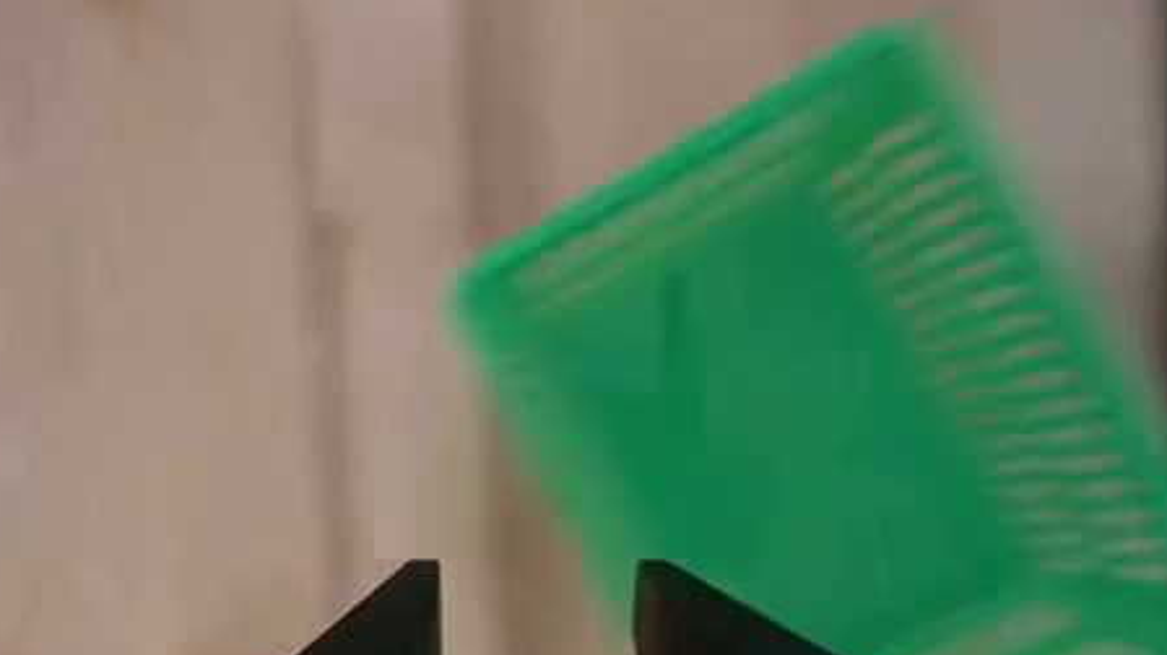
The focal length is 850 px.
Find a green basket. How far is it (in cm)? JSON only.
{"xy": [830, 409], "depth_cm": 22.6}
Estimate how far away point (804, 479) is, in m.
0.227
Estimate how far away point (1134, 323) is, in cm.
21.6
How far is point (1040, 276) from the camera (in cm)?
18.1
